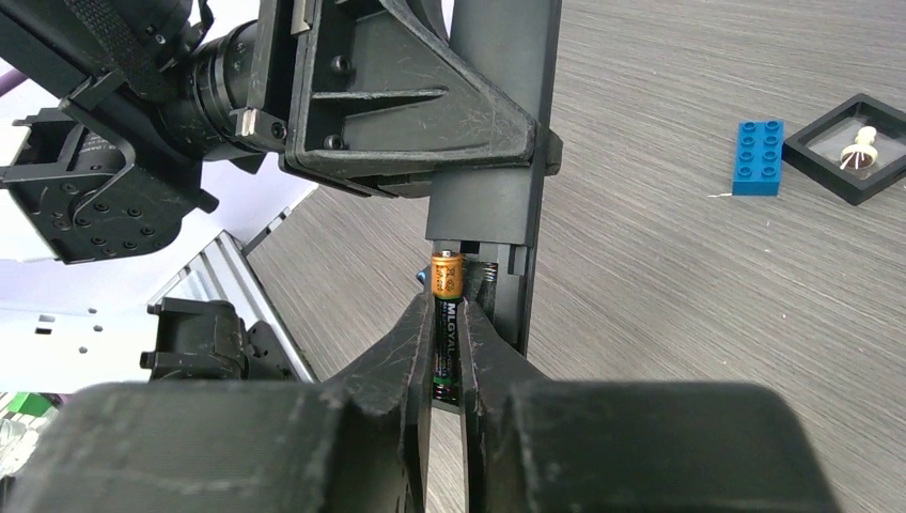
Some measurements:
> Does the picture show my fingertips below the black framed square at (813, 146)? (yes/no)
Yes.
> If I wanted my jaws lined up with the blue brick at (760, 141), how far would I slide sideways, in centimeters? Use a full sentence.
The lateral offset of the blue brick at (760, 141) from the gripper fingertips is 25.3 cm to the right.
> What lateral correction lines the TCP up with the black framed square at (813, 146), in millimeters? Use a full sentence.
Measured left/right from the fingertips, the black framed square at (813, 146) sits 291 mm to the right.
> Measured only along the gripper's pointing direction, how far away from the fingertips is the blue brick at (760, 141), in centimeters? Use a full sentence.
Along where the gripper points, the separation between its tips and the blue brick at (760, 141) is 23.3 cm.
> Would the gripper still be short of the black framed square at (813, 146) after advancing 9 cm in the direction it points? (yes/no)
yes
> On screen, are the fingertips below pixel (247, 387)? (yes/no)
No.
